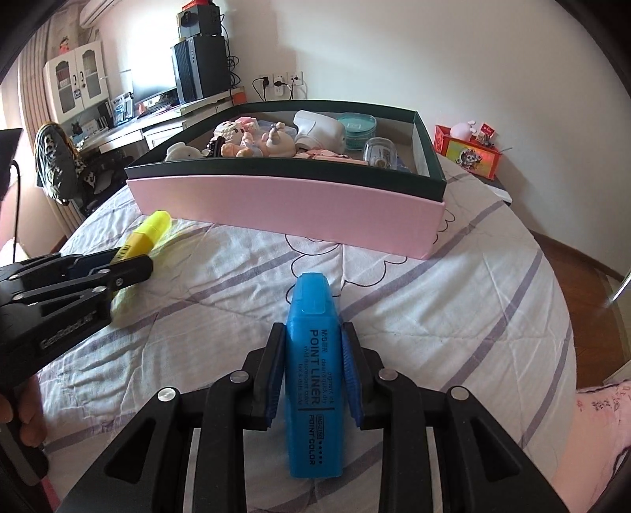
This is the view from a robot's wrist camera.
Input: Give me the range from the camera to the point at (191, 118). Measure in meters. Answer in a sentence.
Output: The point at (191, 118) has a depth from the camera of 0.843 meters.
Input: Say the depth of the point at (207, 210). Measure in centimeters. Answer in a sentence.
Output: The distance between the lens and the point at (207, 210) is 18.2 centimeters.
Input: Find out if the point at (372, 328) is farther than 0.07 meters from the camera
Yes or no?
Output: Yes.
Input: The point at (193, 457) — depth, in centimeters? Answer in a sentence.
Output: Seen from the camera, the point at (193, 457) lies at a depth of 7.5 centimeters.
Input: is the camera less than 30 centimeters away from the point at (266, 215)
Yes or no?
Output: Yes.
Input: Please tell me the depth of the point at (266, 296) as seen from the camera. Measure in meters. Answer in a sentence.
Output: Seen from the camera, the point at (266, 296) lies at a depth of 0.140 meters.
